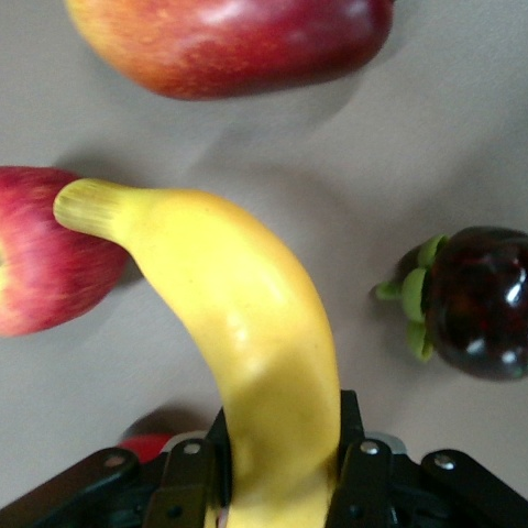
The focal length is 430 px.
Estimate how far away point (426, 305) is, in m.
0.17
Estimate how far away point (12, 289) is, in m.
0.16
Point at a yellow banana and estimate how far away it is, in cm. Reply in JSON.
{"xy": [243, 319], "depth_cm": 11.1}
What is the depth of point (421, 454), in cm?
22.8
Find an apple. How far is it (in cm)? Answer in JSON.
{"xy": [18, 265], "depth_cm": 15.5}
